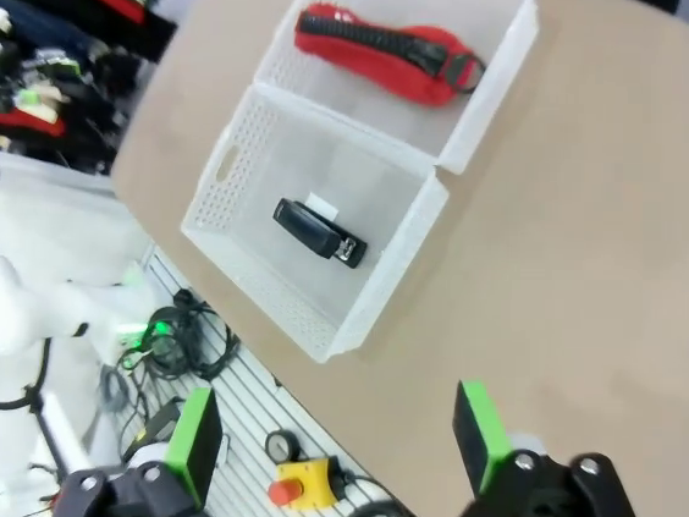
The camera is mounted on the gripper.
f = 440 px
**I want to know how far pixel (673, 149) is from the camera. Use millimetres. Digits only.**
324

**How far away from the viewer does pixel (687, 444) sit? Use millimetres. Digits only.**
283

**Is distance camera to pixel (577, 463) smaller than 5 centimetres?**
No

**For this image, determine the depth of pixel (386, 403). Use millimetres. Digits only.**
453

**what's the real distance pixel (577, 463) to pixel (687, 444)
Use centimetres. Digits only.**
33.4

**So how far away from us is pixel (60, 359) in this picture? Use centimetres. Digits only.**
190.5

